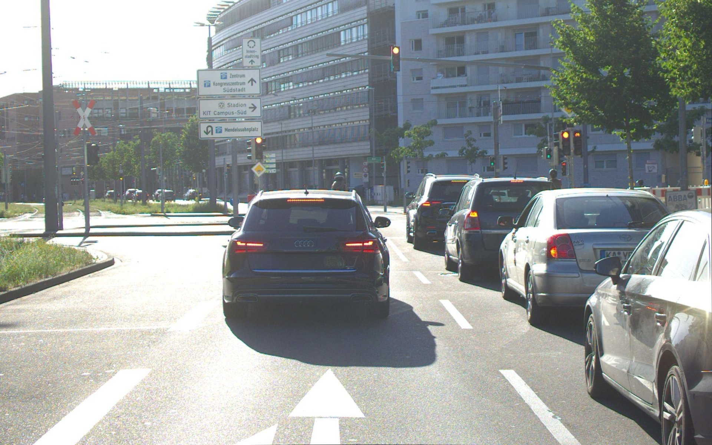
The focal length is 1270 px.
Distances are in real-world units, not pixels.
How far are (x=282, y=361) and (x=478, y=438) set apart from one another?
3.45m

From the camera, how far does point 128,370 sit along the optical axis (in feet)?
33.5

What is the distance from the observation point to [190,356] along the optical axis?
429 inches

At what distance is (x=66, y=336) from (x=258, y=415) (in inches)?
195

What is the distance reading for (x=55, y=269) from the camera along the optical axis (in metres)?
21.2

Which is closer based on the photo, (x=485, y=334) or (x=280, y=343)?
(x=280, y=343)

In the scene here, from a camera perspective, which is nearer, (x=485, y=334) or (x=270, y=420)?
(x=270, y=420)

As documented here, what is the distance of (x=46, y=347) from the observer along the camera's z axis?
1173 cm

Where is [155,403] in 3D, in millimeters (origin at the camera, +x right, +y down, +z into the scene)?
(-1339, 1250, 8615)

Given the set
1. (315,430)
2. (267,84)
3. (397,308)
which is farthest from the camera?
(267,84)

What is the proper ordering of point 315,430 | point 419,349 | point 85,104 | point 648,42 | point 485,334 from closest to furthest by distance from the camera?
point 315,430
point 419,349
point 485,334
point 648,42
point 85,104

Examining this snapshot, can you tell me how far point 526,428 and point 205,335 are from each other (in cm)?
520

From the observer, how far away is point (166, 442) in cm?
748

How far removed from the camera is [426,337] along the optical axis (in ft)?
40.7

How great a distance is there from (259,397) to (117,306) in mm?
7435

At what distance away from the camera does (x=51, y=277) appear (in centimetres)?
2019

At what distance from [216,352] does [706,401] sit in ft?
19.8

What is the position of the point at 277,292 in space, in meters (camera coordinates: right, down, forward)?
(-0.78, 0.76, 13.05)

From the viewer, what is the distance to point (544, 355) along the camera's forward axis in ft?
36.5

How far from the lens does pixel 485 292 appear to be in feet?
55.8

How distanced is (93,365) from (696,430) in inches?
220

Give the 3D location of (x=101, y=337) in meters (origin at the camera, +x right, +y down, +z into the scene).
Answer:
(-2.49, 1.17, 12.54)
